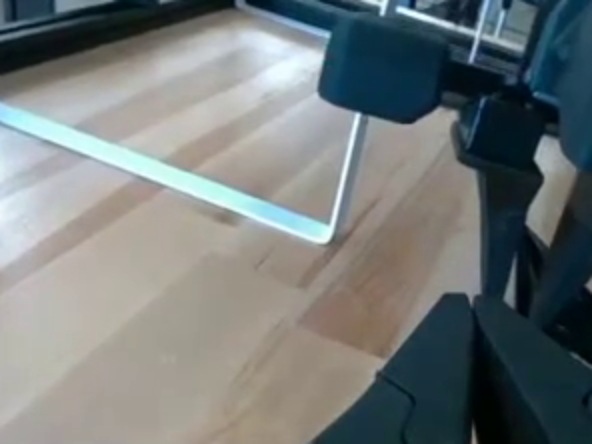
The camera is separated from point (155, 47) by 49.3 cm.
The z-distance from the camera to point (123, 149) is 35.5 cm.
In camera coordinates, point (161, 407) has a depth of 21.8 cm.
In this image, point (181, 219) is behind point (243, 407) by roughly 9.0 cm.
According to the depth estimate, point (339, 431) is 6.2 cm from the camera.
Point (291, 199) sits 34.0 cm from the camera.
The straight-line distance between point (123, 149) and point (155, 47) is 16.5 cm.
